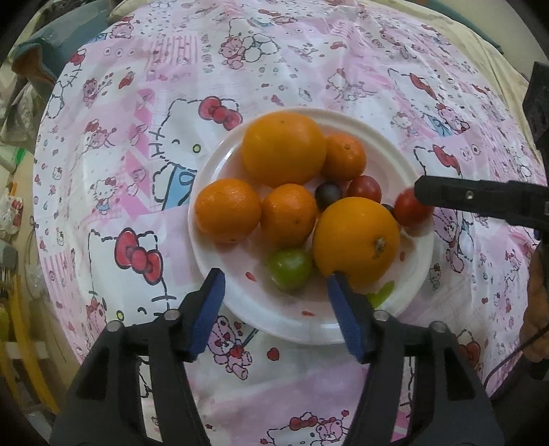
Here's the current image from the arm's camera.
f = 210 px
A hand reaching in from which edge of the photo is more likely to knock the red tomato at (410, 212), left or right? Answer: Right
To pan the camera from the green fruit at (290, 267) toward the red tomato at (410, 212), which way should it not turn, right or left? Answer: Left
